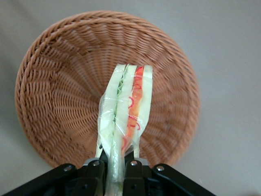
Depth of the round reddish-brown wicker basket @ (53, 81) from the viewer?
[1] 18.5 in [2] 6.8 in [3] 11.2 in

3

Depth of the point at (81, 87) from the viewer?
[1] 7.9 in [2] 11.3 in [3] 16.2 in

2

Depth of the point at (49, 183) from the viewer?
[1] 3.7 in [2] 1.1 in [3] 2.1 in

1

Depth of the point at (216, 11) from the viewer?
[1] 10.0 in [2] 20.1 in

1

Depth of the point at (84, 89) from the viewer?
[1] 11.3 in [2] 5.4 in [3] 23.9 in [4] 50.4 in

1

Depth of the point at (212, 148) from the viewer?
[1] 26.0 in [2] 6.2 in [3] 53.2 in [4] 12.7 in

4

